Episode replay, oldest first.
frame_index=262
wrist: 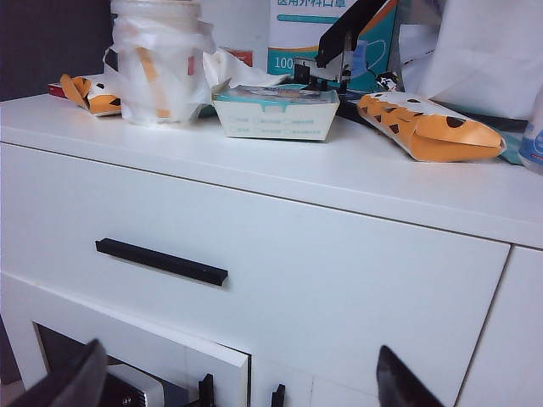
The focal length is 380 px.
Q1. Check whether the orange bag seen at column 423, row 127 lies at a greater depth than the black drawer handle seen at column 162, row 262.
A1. no

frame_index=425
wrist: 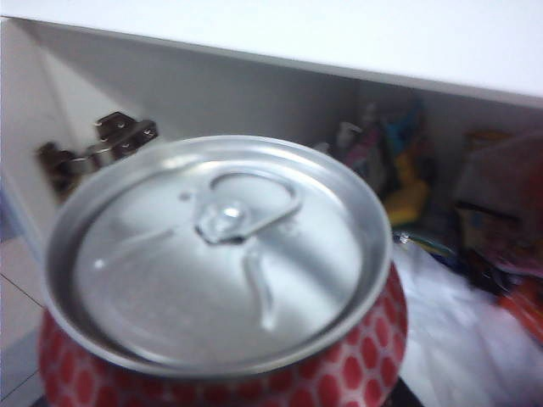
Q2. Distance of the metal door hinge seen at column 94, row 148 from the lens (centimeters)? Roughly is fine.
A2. Maybe 34 centimetres.

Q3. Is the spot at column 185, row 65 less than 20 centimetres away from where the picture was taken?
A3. no

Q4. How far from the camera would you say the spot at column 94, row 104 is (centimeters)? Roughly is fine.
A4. About 33 centimetres from the camera.

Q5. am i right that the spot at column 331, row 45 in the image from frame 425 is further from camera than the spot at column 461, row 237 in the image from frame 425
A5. no

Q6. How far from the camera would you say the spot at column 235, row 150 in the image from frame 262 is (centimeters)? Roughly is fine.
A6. Somewhere near 37 centimetres.

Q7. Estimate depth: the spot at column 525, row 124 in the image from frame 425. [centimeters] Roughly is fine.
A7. 61 centimetres from the camera.

